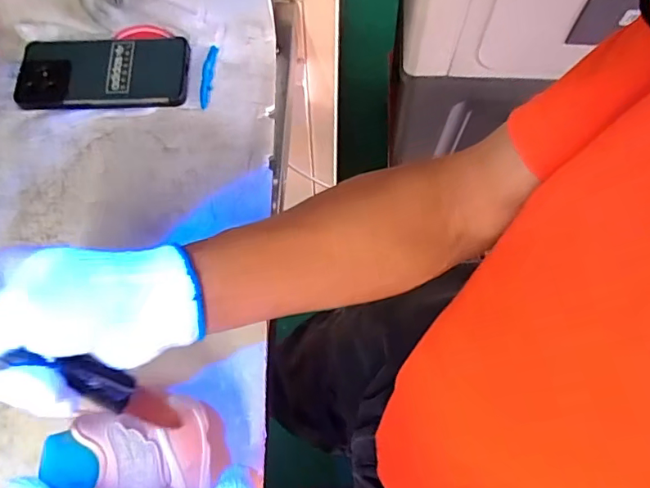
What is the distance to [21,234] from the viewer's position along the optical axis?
18.13 inches

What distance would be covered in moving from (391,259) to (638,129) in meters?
0.18

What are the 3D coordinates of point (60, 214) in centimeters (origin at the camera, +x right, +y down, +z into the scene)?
(-24.2, -2.7, 46.8)

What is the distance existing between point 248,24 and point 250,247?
11.94 inches

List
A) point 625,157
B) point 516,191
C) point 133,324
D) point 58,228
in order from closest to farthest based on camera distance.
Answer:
point 625,157 → point 133,324 → point 516,191 → point 58,228

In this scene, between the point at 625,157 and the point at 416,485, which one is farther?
the point at 416,485

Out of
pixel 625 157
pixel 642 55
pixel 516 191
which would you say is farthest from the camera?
pixel 516 191

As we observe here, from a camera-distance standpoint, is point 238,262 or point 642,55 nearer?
point 642,55

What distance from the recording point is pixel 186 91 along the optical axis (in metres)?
0.51

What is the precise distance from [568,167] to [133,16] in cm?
45.7

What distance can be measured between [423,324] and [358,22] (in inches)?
52.53

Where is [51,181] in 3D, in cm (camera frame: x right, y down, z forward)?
(-25.7, -5.9, 48.2)

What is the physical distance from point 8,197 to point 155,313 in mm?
264

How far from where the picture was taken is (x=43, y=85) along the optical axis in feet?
1.64

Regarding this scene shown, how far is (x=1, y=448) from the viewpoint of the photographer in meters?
0.39

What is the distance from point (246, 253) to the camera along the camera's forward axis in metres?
0.34

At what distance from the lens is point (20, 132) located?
0.50 metres

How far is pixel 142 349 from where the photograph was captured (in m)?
0.31

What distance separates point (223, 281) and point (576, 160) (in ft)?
0.72

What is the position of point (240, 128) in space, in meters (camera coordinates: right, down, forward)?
(-0.084, -0.115, 0.509)

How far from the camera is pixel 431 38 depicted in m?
0.75

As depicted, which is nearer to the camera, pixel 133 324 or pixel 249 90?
pixel 133 324

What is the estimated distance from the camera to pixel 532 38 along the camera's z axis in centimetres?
75.0
